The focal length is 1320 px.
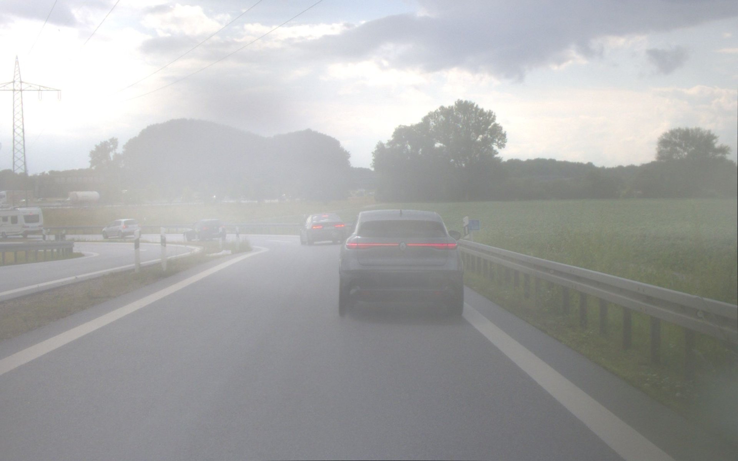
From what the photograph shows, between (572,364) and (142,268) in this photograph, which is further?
(142,268)

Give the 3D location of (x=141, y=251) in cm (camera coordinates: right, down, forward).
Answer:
(-552, 62, 3236)

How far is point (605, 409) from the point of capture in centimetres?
1004

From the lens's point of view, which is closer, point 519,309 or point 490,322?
point 490,322

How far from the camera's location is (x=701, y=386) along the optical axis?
11571mm

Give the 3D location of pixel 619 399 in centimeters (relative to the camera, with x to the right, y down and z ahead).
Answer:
(205, 140, 1066)

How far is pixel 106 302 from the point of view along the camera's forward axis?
70.2ft

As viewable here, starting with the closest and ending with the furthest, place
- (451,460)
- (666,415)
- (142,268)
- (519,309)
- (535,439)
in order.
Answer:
(451,460) → (535,439) → (666,415) → (519,309) → (142,268)

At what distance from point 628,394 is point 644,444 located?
8.04ft

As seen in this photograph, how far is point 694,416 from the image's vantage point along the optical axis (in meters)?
9.82

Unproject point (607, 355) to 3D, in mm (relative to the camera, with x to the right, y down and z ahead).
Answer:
(2482, 1332, 13562)

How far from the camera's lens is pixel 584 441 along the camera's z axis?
870 centimetres

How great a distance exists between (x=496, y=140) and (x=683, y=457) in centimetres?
3204

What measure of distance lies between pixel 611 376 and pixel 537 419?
8.18ft

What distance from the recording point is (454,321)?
17306 mm

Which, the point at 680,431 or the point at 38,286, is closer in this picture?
the point at 680,431

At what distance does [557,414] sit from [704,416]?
1.12 m

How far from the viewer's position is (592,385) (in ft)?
37.1

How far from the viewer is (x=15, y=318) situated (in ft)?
60.7

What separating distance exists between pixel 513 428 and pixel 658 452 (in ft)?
3.73

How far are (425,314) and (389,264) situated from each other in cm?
80

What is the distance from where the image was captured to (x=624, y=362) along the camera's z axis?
44.1 ft

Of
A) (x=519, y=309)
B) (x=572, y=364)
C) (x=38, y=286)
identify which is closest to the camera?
(x=572, y=364)
